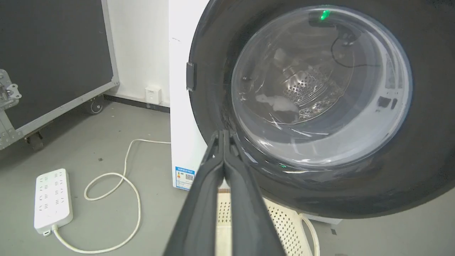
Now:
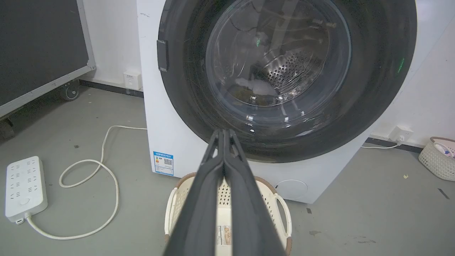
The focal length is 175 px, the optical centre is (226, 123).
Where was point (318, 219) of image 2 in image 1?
[344, 241]
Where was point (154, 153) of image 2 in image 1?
[176, 168]
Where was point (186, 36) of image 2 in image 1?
[214, 58]
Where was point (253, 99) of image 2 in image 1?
[274, 115]
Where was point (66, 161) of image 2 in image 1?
[91, 174]
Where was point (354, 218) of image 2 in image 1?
[382, 240]
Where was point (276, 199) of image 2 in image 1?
[301, 219]
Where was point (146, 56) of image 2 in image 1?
[175, 76]
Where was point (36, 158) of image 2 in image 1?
[63, 170]
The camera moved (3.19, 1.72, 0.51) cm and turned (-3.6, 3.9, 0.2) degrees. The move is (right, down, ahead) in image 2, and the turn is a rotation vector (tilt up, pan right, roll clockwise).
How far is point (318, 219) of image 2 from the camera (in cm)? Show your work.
In image 1: (344, 241)
Lens distortion: too large to triangulate
Depth by eye ≈ 62.3 cm
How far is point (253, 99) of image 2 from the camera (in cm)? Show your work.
In image 1: (274, 115)
Lens distortion: small
Without the rotation = (274, 115) rotated by (3.6, -3.9, -0.2) degrees = (262, 104)
Disparity in x = 262 − 253 = 9 px, too small to triangulate
Depth by eye ≈ 46.3 cm
